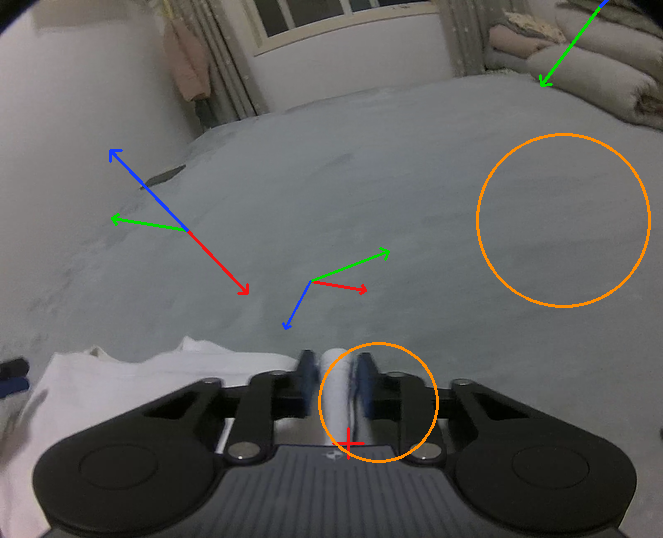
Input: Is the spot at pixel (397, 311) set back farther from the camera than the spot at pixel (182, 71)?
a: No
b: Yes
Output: a
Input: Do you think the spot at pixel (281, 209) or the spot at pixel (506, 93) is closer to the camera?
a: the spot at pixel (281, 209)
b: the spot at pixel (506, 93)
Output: a
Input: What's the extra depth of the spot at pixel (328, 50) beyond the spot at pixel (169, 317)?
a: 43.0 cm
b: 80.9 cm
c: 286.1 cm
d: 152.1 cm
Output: d
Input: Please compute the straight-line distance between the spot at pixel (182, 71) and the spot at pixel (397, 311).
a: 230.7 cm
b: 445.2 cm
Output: a
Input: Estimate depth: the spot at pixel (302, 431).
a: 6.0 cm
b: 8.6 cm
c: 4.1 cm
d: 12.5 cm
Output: d
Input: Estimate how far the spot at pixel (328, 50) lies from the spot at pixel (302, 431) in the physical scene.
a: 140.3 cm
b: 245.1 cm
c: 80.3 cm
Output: b
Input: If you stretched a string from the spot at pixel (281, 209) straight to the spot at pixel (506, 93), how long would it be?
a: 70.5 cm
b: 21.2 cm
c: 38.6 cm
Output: a
